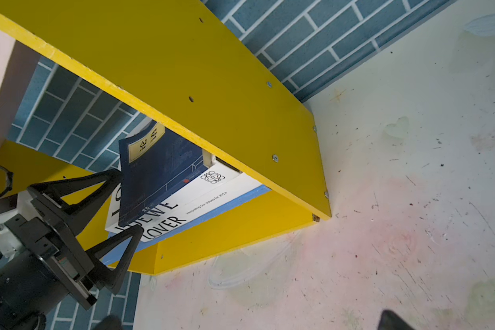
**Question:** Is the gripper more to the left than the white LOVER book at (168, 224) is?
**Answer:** No

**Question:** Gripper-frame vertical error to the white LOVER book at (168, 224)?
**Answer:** 17.2 cm down

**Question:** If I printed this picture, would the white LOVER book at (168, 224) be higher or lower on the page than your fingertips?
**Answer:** Higher

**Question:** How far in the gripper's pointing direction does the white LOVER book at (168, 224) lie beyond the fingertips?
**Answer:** ~28.6 cm

